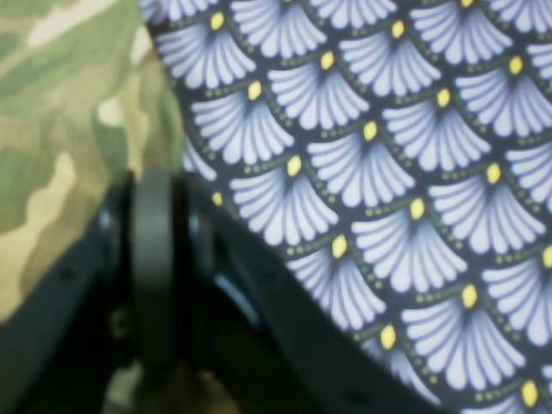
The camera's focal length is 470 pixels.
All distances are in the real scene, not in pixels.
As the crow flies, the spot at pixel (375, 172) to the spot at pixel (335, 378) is 4 inches.
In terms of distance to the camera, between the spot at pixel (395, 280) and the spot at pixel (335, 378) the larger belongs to the spot at pixel (395, 280).
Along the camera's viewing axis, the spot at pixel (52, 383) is 2 inches out.
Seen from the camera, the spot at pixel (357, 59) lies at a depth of 7 inches.
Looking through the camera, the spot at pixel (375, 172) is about 6 inches away.
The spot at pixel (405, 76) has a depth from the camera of 7 inches.
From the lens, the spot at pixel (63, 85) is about 5 inches away.
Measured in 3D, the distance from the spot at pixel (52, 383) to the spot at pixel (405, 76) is 6 inches.
